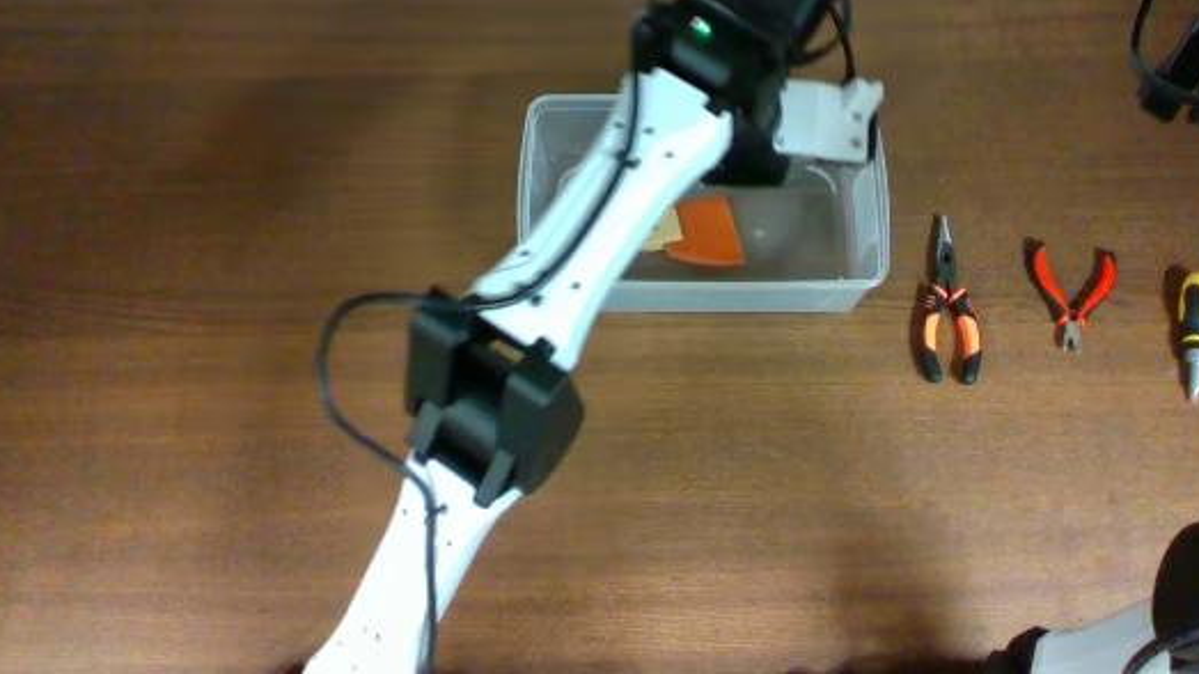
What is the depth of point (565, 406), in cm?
56.3
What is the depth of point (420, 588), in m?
0.63
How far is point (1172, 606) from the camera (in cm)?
49.4
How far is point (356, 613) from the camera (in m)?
0.65
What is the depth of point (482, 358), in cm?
60.5
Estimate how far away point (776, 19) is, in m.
0.65
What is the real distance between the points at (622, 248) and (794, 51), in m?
0.20
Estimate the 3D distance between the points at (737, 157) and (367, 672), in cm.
42.9
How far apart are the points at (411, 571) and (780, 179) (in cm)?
37.0
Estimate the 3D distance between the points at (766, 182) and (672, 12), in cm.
20.2
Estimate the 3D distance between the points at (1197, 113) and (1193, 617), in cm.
28.3
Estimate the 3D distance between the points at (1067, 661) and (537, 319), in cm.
39.8
